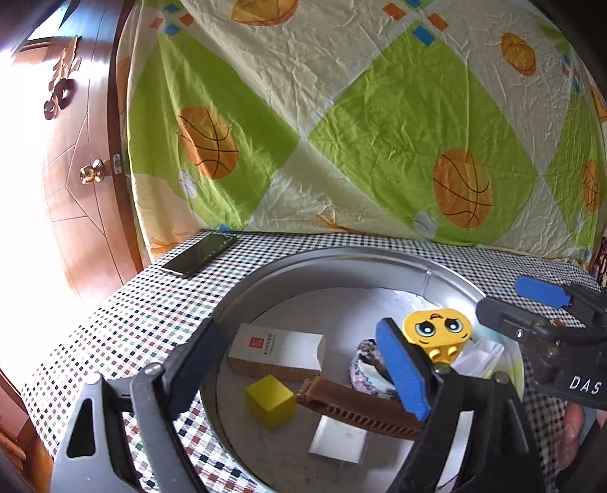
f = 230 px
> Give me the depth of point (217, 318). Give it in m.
0.181 metres from the camera.
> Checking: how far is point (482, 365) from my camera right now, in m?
Roughly 0.120 metres.
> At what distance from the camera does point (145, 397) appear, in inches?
Point (145, 397) sits about 2.0 inches away.
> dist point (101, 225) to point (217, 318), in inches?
Estimated: 25.1 inches.
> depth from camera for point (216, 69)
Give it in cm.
Looks like 32.8 centimetres.
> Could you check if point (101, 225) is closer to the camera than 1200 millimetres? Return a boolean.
True
